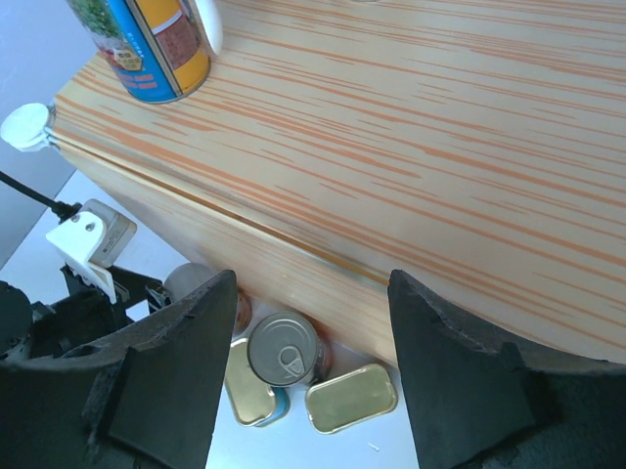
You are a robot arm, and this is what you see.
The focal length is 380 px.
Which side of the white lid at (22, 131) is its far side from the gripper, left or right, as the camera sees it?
left
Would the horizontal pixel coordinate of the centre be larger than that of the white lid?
yes
